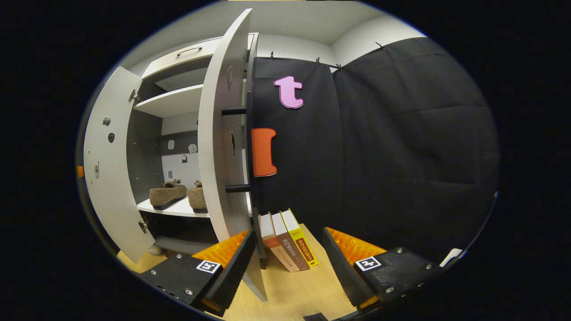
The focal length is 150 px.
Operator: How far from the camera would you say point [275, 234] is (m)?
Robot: Roughly 0.389 metres
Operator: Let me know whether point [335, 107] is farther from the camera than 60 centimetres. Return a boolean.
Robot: True
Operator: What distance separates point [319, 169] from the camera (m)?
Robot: Roughly 0.841 metres
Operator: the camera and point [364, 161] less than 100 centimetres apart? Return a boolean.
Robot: True
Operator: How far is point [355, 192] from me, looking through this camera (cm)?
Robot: Roughly 81.0 centimetres
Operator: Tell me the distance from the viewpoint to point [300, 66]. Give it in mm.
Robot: Roughly 860 millimetres
